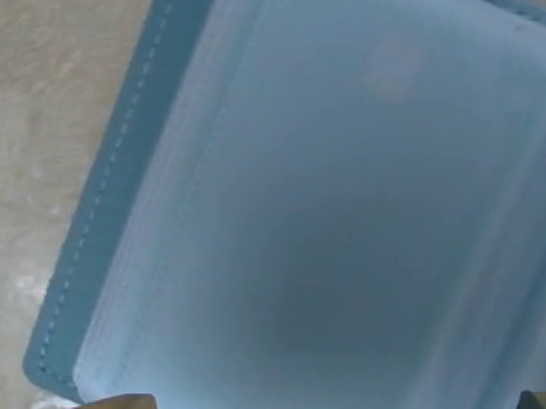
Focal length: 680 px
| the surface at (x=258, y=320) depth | 0.134 m |
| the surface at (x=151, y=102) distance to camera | 0.133 m |
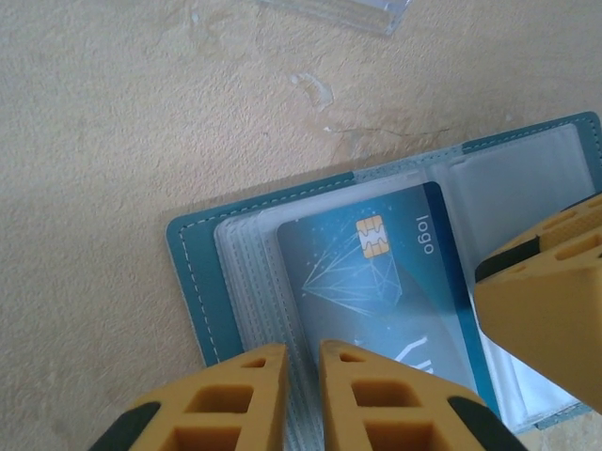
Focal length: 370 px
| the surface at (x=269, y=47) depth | 0.113 m |
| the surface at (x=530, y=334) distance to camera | 0.085 m |
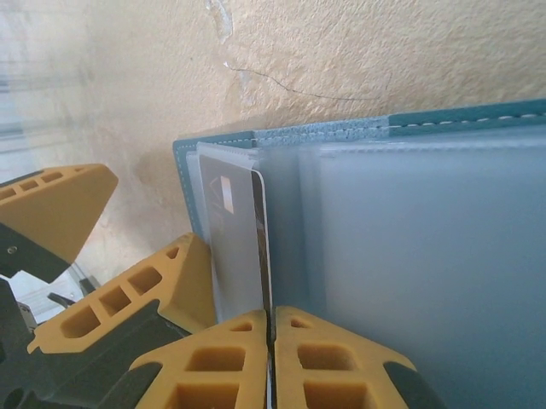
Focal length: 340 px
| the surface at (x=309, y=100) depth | 0.085 m |
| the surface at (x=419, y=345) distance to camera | 0.079 m |
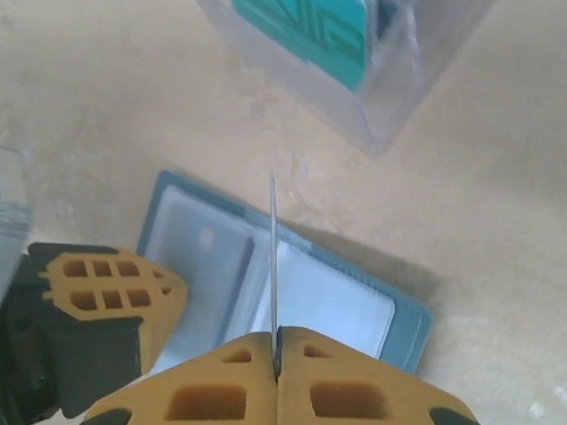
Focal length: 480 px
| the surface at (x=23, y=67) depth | 0.334 m |
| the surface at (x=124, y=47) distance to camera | 0.279 m |
